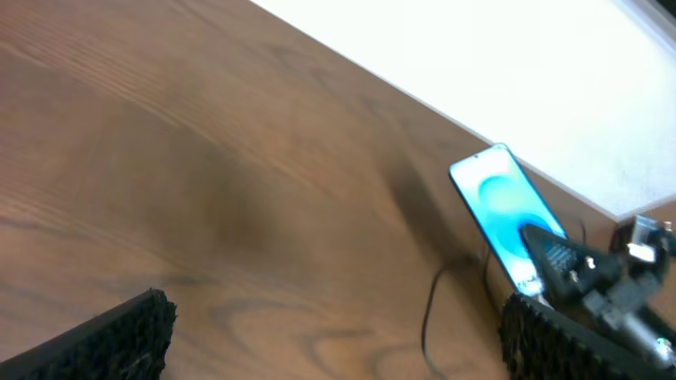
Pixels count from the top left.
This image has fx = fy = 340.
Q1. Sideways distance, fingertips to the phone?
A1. right 177 millimetres

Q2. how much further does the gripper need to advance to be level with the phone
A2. 253 millimetres

